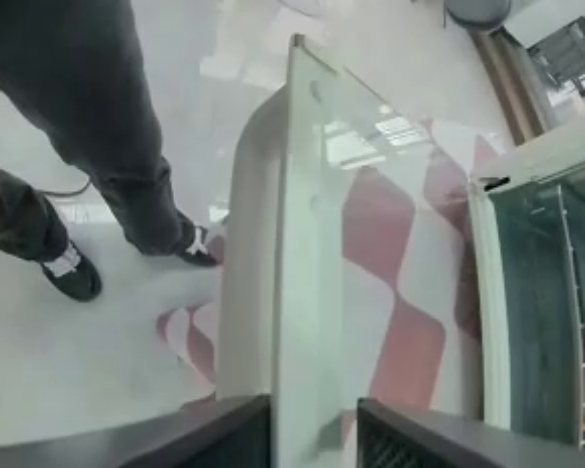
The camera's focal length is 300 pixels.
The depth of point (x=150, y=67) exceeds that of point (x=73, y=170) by 18.6 centimetres.
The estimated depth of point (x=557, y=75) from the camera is 264.4 centimetres.
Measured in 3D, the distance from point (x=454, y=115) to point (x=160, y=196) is 190.7 centimetres.
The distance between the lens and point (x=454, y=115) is 174.6 centimetres.
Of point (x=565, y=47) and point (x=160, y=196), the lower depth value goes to point (x=160, y=196).
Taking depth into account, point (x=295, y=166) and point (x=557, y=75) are 446.7 centimetres apart.
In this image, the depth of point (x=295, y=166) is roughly 11.8 centimetres.
